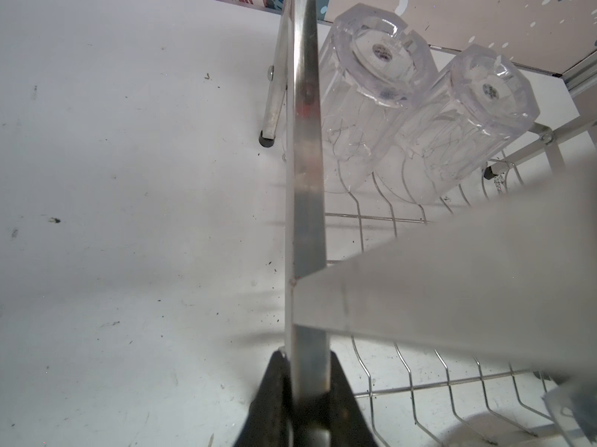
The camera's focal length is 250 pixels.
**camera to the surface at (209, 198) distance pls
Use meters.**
0.232 m

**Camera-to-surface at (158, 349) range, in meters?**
0.191 m

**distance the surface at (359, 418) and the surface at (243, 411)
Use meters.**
0.166 m

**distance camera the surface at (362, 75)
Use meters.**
0.138 m

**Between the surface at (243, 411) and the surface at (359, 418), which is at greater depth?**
The surface at (243, 411)

